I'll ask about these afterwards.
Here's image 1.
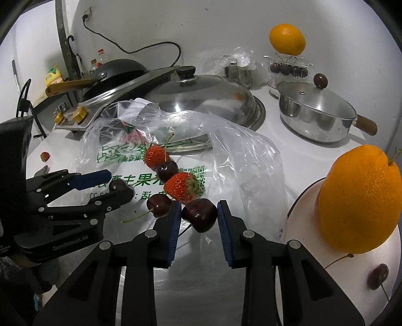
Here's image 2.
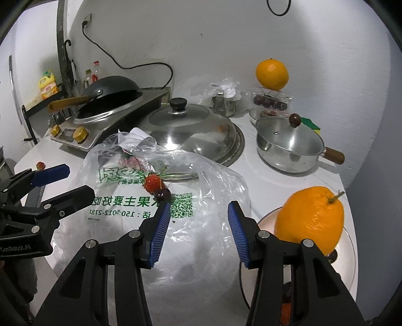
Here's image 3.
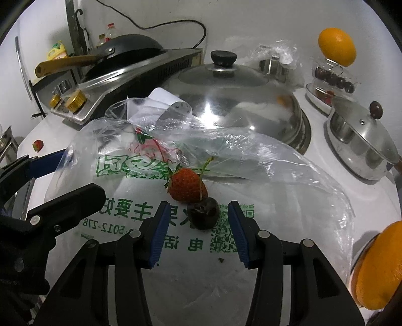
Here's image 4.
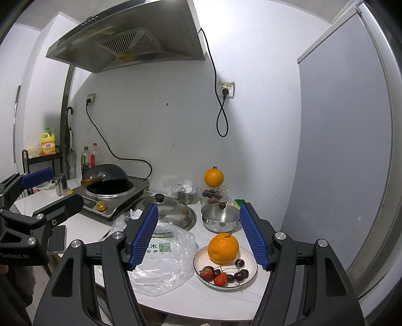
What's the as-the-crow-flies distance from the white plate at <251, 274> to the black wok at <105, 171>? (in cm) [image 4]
Just about 78.5 cm.

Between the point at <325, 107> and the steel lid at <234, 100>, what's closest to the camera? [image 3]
The nearer one is the steel lid at <234, 100>.

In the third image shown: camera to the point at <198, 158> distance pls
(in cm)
About 14.4 cm from the camera.

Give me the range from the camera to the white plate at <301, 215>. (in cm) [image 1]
That's 11.1 cm.

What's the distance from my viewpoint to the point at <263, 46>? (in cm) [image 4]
It's 68.8 cm away.

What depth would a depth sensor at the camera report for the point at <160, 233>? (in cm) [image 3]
8.2 cm.

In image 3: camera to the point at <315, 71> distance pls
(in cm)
22.2 cm from the camera.

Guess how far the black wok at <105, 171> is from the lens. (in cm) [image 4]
Looks like 70.9 cm.

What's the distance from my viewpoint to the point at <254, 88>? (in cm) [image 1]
Roughly 42.5 cm.

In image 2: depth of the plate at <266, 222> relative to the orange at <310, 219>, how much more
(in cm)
6.4 cm farther.

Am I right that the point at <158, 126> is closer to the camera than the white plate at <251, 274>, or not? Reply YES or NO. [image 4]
NO

